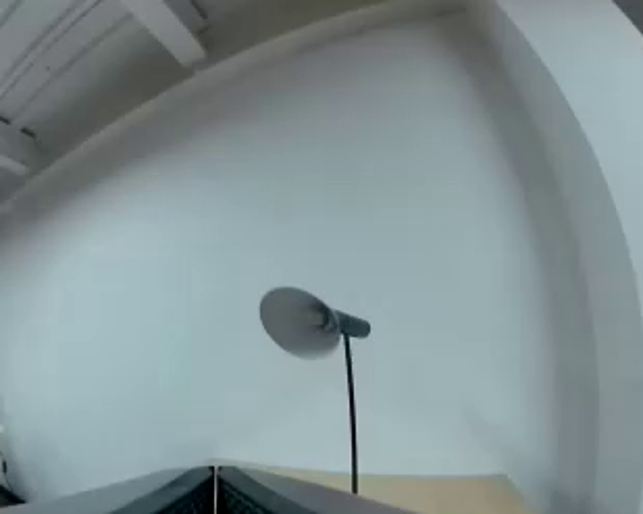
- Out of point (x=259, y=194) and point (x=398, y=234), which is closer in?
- Point (x=398, y=234).
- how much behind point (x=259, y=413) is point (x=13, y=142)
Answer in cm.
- About 70.4 cm.
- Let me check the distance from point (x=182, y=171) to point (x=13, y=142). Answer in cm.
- About 177.0 cm.
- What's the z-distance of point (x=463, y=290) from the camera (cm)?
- About 97.7 cm.
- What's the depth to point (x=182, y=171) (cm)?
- About 138.7 cm.
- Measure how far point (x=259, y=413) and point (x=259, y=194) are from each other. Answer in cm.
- About 83.0 cm.
